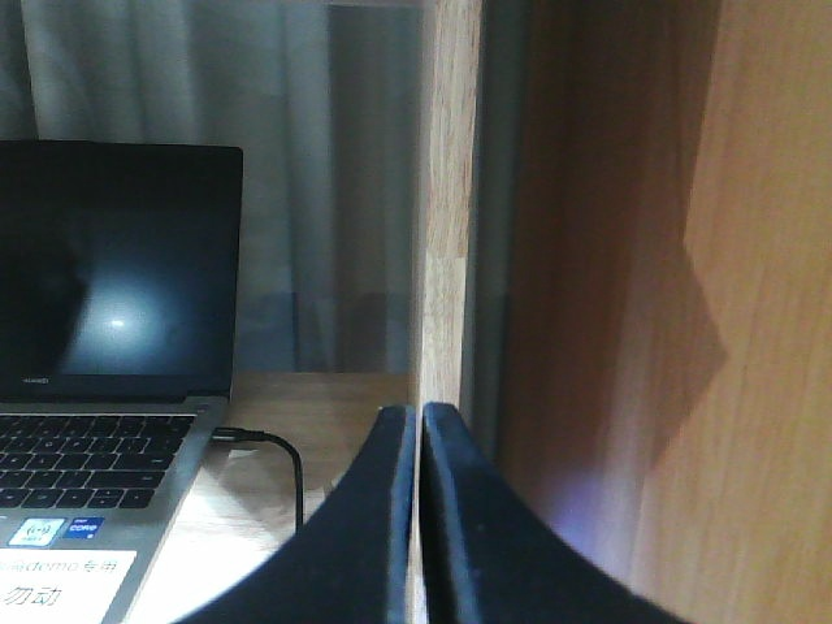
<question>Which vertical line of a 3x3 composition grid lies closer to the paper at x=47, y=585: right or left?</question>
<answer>Left.</answer>
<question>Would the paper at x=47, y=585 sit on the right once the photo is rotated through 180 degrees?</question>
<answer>Yes.</answer>
